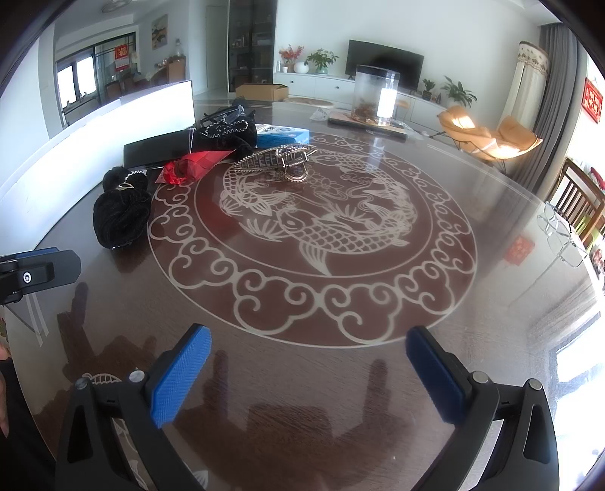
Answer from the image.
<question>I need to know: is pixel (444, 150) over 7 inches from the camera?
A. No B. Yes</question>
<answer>B.</answer>
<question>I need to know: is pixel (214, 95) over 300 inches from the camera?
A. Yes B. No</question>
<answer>B.</answer>
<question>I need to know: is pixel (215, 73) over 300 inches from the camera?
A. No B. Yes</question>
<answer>A.</answer>
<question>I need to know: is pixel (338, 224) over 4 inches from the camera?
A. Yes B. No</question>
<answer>A.</answer>
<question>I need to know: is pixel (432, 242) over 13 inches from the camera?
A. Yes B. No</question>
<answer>B.</answer>
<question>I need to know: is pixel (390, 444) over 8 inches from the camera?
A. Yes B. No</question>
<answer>B.</answer>
